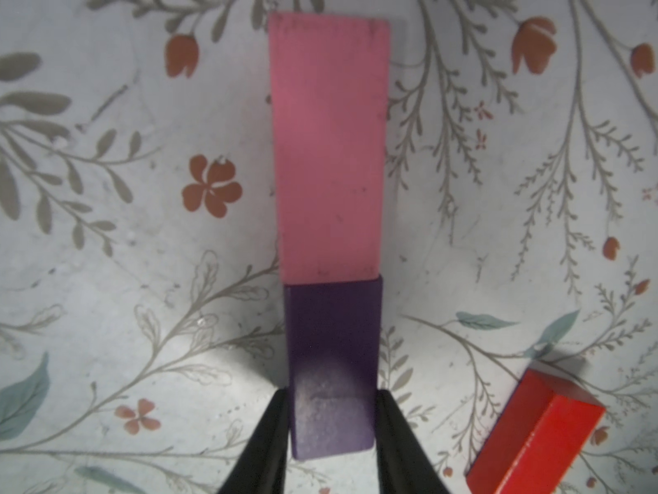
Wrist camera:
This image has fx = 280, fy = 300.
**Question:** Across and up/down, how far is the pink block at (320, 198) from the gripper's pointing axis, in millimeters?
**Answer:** Left: 2mm, up: 67mm.

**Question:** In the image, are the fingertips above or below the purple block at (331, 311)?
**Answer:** Below.

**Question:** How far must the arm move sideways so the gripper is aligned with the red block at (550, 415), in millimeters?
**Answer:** Right: 86mm.

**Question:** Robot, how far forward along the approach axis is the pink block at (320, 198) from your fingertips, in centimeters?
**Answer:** About 0.5cm.

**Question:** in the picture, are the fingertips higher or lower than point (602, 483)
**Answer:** Higher.

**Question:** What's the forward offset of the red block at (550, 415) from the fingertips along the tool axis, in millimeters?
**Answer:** About 6mm.

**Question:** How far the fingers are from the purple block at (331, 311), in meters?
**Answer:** About 0.038m.

